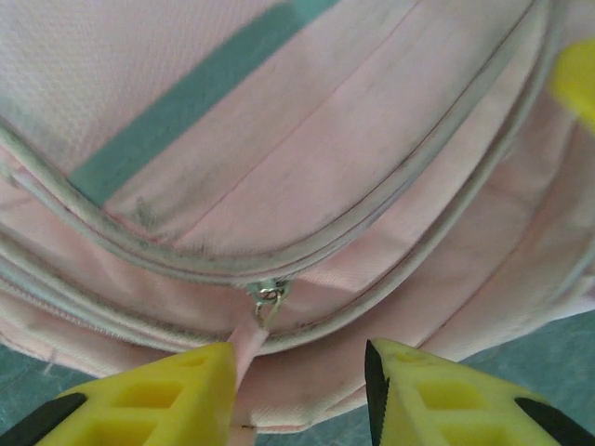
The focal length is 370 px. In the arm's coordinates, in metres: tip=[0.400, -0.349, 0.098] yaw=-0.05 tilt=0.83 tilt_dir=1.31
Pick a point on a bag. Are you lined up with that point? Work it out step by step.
Bag: pixel (325, 139)
Where the gripper would land if it went straight down: (275, 359)
Offset right in the picture ≈ 0.008 m
Offset up in the picture ≈ 0.060 m
Picture right, in the arm's axes = (cos(yaw), sin(yaw)) = (cos(-0.05), sin(-0.05)) = (0.999, -0.050)
Picture up, in the arm's axes = (-sin(yaw), cos(yaw)) = (0.050, 0.999)
Move = offset right × picture right + offset up × picture up = 0.008 × (0.999, -0.050) + 0.060 × (0.050, 0.999) = (0.011, 0.060) m
New position = tip + move = (0.400, -0.349) + (0.011, 0.060) = (0.411, -0.289) m
Length of the move = √(0.011² + 0.060²) = 0.061 m
Lined up (within 0.02 m)? 0.061 ≥ 0.02, so no
